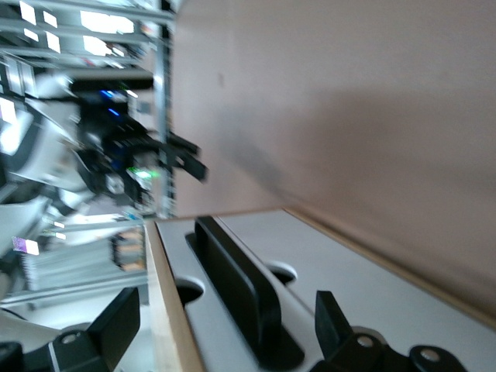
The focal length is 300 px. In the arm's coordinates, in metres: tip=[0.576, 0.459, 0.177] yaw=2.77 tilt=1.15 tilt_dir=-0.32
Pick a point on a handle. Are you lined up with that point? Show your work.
Handle: at (240, 291)
Going straight down, the gripper lands at: (253, 290)
Offset right in the image ≈ -0.019 m
Offset up in the image ≈ -0.009 m
Image right, in the arm's axes = (cos(yaw), sin(yaw)) = (cos(2.77), sin(2.77)) = (-0.932, 0.363)
Image up, in the arm's axes = (-sin(yaw), cos(yaw)) = (-0.363, -0.932)
Move = offset right × image right + offset up × image up = -0.019 × (-0.932, 0.363) + (-0.009) × (-0.363, -0.932) = (0.021, 0.001) m
Target = tip + move = (0.576, 0.459) + (0.021, 0.001) = (0.597, 0.460) m
Length of the move = √(0.021² + 0.001²) = 0.021 m
Lined up (within 0.02 m)? 0.021 ≥ 0.02, so no
